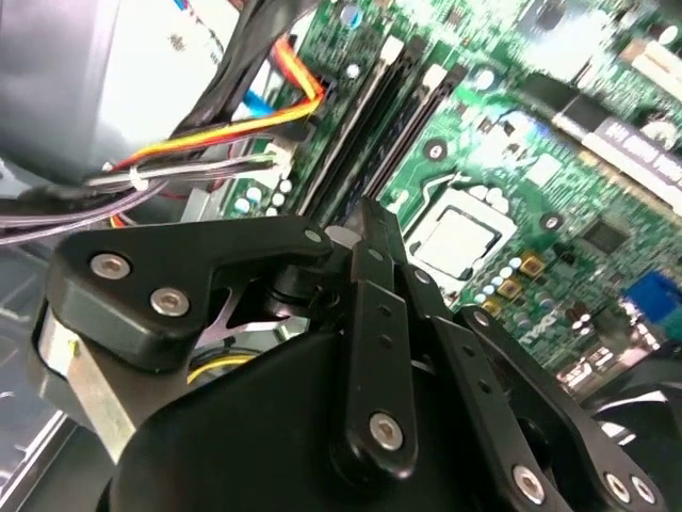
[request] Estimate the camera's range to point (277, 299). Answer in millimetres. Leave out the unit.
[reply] 114
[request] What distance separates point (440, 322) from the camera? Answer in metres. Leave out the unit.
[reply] 0.103
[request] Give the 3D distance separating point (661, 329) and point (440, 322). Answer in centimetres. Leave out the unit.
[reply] 18.6
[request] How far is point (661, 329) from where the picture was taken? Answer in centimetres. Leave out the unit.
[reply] 21.9
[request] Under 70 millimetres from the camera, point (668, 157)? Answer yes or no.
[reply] No.
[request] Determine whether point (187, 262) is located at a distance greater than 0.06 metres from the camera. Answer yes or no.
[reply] Yes.
